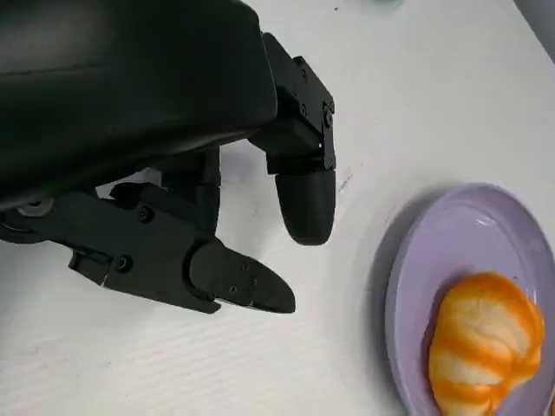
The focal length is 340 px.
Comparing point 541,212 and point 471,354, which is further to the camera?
point 541,212

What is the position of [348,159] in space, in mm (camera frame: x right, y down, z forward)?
(46, -34, 236)

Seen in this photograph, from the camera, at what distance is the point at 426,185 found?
0.27 meters

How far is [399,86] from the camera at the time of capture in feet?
0.87

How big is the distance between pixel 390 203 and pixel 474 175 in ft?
0.34

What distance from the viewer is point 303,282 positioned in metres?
0.21

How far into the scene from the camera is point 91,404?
159mm

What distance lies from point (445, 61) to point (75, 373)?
1.116 feet

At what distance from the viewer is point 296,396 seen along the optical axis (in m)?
0.21

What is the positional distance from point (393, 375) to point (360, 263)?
3.35 inches

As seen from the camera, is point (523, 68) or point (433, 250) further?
point (523, 68)

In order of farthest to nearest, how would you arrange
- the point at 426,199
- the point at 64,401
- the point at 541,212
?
the point at 541,212 > the point at 426,199 > the point at 64,401

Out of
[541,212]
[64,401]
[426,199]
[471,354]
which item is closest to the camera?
[64,401]

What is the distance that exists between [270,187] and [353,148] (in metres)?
0.07

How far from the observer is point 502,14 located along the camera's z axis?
1.098 feet

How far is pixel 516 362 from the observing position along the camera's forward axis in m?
0.23

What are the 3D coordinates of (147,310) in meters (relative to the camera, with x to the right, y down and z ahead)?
(-0.068, 0.052, 0.173)

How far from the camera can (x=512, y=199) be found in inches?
10.79

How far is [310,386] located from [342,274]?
7.3cm

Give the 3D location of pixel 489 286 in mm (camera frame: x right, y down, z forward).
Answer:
(147, 55, 241)

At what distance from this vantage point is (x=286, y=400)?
20.3 cm

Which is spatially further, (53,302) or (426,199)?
(426,199)

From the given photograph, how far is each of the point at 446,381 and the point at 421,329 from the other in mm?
36
